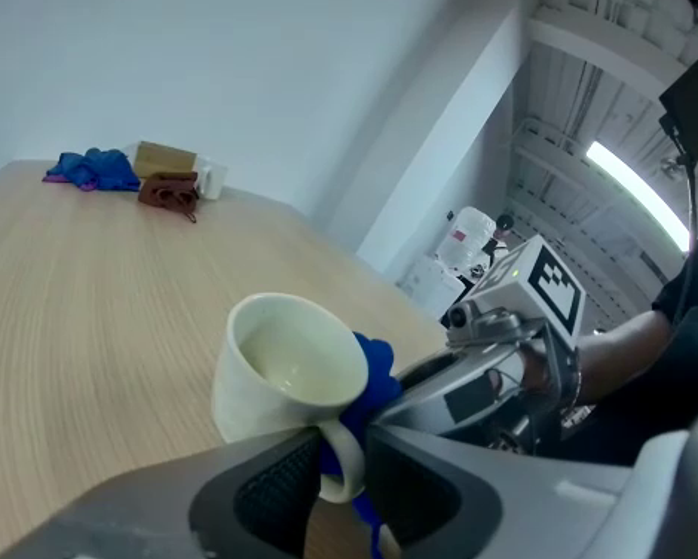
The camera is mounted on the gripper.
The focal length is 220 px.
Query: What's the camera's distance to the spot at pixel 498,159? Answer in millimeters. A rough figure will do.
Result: 2118 mm
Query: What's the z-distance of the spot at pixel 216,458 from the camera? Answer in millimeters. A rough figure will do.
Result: 56 mm
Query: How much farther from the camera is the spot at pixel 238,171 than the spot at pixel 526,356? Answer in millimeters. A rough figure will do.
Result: 616 mm
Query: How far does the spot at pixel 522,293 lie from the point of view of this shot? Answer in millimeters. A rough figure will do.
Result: 124 mm
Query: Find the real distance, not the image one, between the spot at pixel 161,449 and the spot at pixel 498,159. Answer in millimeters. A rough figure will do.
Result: 3028 mm
